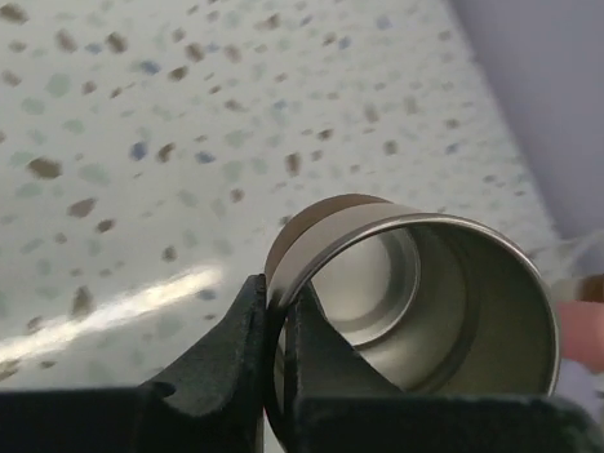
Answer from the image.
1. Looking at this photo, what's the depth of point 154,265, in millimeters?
369 millimeters
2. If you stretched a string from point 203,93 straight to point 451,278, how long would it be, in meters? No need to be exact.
0.31 meters
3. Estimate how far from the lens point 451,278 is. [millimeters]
172 millimeters
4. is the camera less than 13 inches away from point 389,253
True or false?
true
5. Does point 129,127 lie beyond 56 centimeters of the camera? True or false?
false
